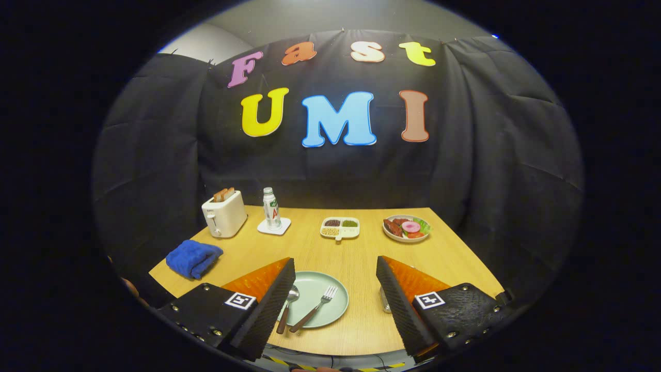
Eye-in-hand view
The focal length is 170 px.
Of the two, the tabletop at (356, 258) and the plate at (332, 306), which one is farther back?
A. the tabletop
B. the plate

A

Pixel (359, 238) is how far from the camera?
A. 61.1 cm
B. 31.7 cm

A

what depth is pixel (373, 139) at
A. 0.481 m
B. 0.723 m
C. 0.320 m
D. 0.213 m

B

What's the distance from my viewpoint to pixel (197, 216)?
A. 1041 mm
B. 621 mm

A

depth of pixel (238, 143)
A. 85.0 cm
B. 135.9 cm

A

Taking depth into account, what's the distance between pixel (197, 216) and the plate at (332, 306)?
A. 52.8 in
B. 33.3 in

A

